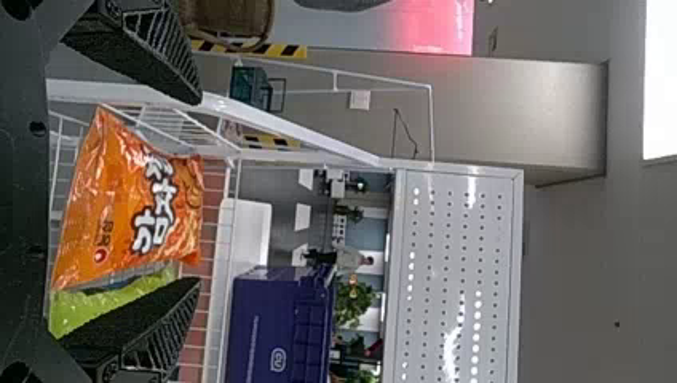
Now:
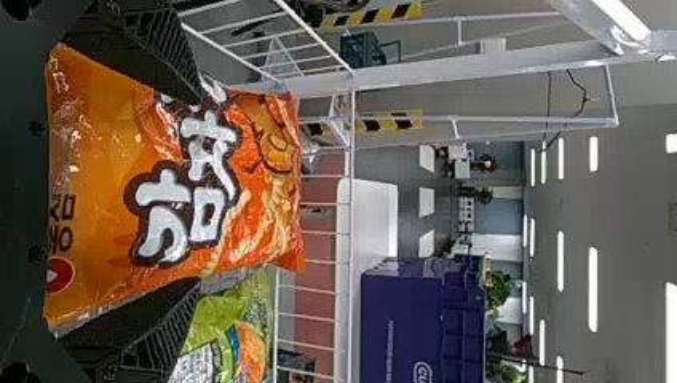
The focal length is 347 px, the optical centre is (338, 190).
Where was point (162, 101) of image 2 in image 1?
[146, 176]
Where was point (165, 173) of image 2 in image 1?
[146, 211]
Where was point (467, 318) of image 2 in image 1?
[313, 311]
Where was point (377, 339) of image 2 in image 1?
[244, 332]
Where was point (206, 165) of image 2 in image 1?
[162, 206]
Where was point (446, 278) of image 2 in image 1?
[302, 281]
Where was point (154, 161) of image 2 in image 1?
[142, 206]
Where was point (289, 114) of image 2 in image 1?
[198, 168]
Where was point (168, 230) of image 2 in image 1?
[144, 237]
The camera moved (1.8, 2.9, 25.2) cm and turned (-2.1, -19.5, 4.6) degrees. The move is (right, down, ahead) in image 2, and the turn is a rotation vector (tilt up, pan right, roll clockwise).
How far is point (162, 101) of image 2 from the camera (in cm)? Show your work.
In image 1: (146, 176)
Lens distortion: small
Corrected for the turn = (146, 176) rotated by (2.1, 19.5, -4.6) degrees = (279, 175)
Shift in x = 279 − 162 = 117 px
Pixels from centre = 279 − 338 = -59 px
Depth = (focal length × move right − pixels from centre × move ahead) ÷ shift = (347 × 1.8 − (-59) × 25.2) ÷ 117 = (624.6 − (-1486.8)) ÷ 117 = 2111.4 ÷ 117 = 18.0 cm
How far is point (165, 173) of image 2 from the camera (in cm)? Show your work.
In image 1: (146, 211)
Lens distortion: small
Corrected for the turn = (146, 211) rotated by (2.1, 19.5, -4.6) degrees = (282, 206)
Shift in x = 282 − 165 = 117 px
Pixels from centre = 282 − 338 = -56 px
Depth = (focal length × move right − pixels from centre × move ahead) ÷ shift = (347 × 1.8 − (-56) × 25.2) ÷ 117 = (624.6 − (-1411.2)) ÷ 117 = 2035.8 ÷ 117 = 17.4 cm
